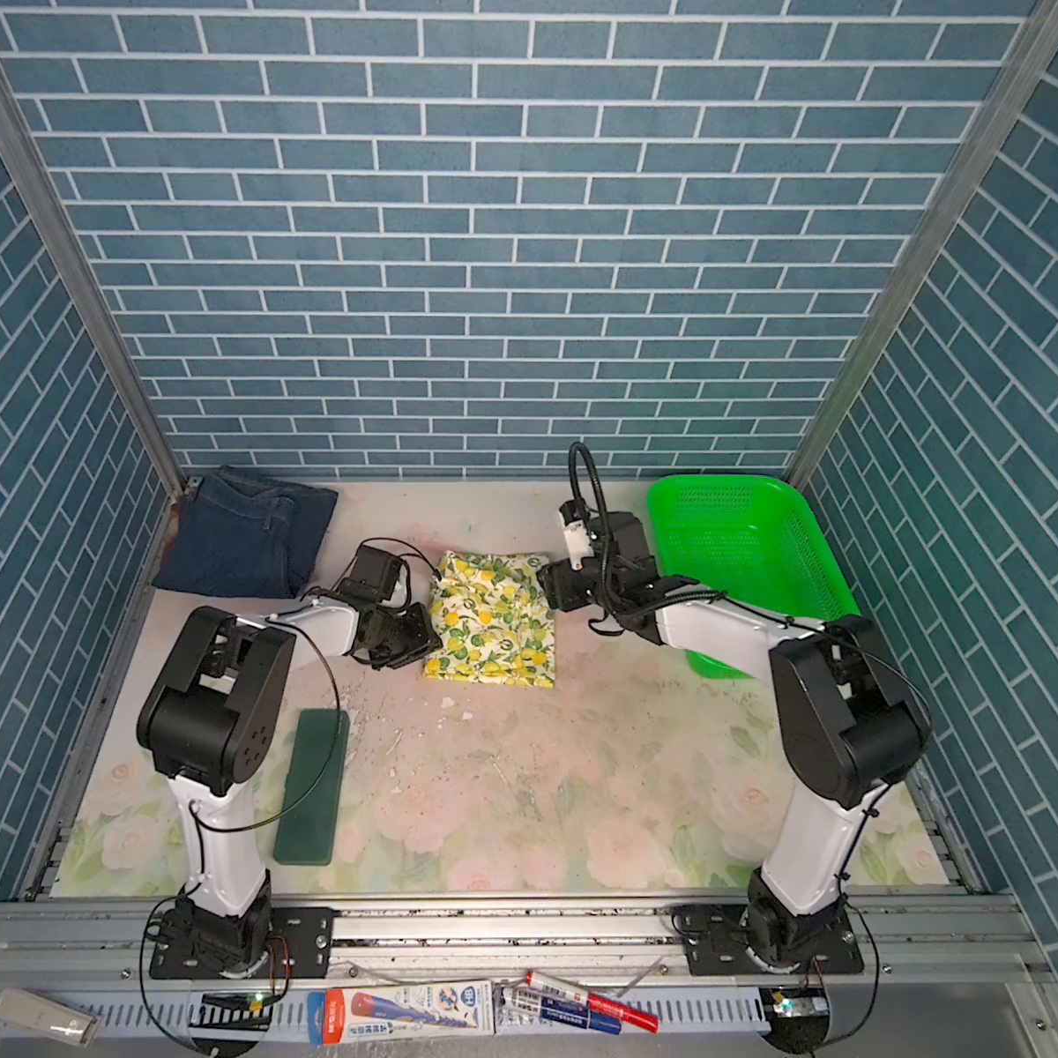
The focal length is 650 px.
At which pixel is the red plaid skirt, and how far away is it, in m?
(177, 510), 1.123 m
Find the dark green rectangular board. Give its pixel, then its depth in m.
(308, 831), 0.811 m
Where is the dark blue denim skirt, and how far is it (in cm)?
(240, 532), 107.6 cm
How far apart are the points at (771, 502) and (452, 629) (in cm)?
60.4
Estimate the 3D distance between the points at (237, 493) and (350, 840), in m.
0.60
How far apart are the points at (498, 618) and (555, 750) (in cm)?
21.8
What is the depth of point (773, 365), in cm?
108.2
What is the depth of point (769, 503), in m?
1.12
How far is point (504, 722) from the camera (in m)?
0.93
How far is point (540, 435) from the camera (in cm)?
120.2
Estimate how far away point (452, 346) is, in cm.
105.2
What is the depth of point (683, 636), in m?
0.68
